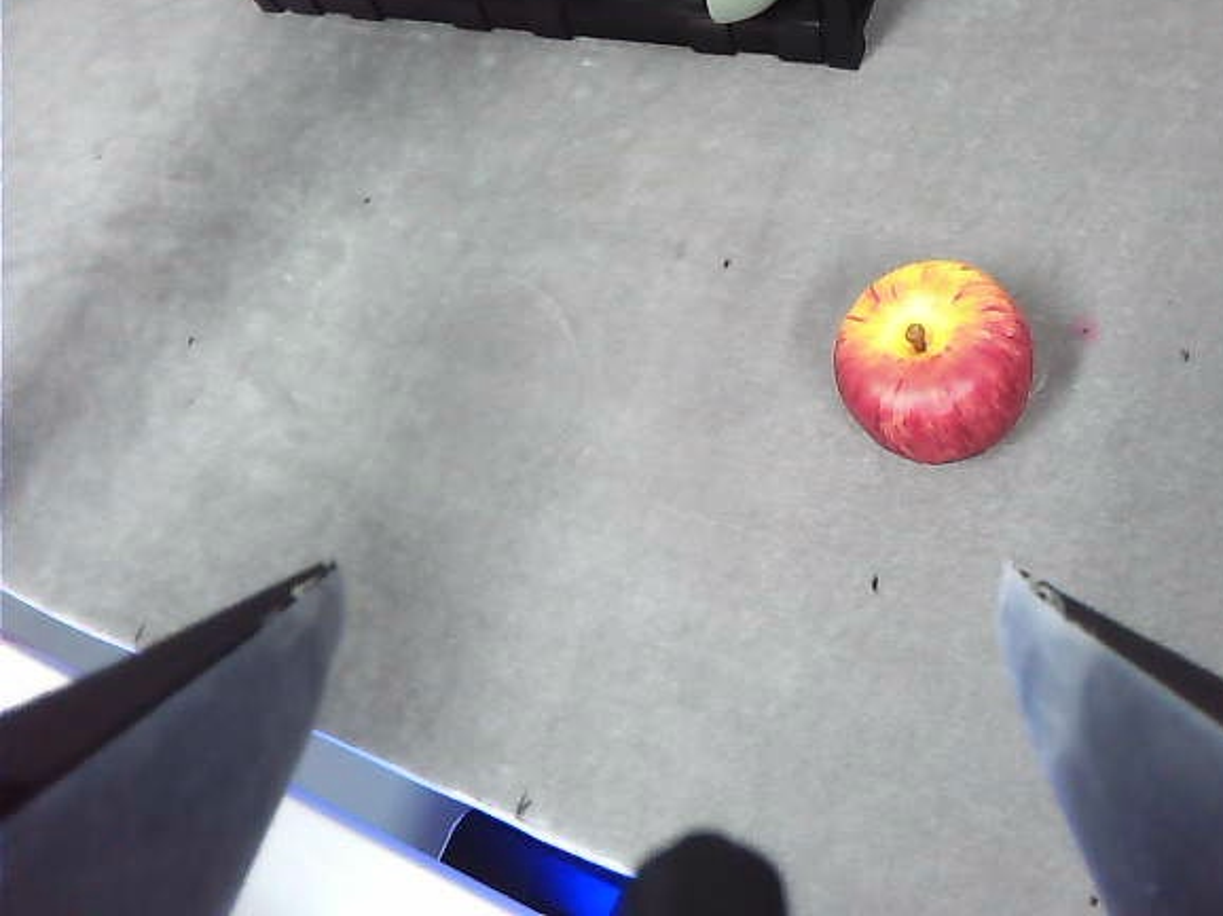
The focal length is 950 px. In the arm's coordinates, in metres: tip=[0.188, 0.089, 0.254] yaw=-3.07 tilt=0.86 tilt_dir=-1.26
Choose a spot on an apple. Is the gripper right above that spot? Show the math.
Apple: at (934, 356)
Going straight down, the gripper lands at: (869, 769)
Offset right in the image ≈ 0.039 m
Offset up in the image ≈ 0.129 m
Image right, in the arm's axes = (cos(yaw), sin(yaw)) = (cos(-3.07), sin(-3.07)) = (-0.997, -0.072)
Image up, in the arm's axes = (-sin(yaw), cos(yaw)) = (0.072, -0.997)
Move = offset right * image right + offset up * image up = 0.039 * (-0.997, -0.072) + 0.129 * (0.072, -0.997) = (-0.030, -0.131) m
Goal = tip + move = (0.188, 0.089) + (-0.030, -0.131) = (0.158, -0.042) m
Length of the move = sqrt((-0.030)^2 + (-0.131)^2) = 0.134 m
Lined up (within 0.02 m)? 0.134 >= 0.02, so no
